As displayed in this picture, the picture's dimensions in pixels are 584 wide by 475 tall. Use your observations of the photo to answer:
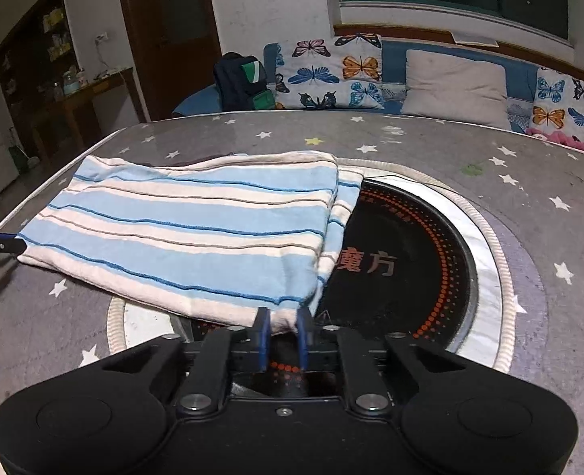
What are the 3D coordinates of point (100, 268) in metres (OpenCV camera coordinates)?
(-0.148, 0.023, 0.197)

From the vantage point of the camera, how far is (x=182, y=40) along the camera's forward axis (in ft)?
6.417

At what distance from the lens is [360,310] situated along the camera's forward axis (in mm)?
169

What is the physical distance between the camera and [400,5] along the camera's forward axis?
1.524 meters

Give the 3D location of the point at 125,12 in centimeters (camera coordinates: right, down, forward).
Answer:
(-133.7, -183.8, 162.8)

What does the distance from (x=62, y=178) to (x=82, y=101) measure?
1872mm

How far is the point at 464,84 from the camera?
114.9cm

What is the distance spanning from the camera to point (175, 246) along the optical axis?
21.2 centimetres

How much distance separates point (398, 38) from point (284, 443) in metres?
1.775

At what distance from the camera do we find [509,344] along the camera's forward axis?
0.433 feet

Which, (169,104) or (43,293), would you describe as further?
(169,104)

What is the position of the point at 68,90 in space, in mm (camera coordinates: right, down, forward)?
(-2006, -1350, 1903)

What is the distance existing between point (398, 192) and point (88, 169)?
387mm

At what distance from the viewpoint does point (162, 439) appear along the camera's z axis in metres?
0.043

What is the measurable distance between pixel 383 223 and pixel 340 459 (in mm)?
203

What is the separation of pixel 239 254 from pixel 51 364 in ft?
0.537

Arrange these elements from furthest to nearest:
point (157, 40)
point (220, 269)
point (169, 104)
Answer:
point (169, 104)
point (157, 40)
point (220, 269)

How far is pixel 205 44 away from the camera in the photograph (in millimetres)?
1932

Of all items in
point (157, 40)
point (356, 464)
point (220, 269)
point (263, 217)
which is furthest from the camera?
point (157, 40)

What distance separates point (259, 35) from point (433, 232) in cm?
194.2

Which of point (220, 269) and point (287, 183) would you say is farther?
point (287, 183)

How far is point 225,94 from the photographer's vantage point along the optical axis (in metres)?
1.213

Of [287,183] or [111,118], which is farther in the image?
[111,118]
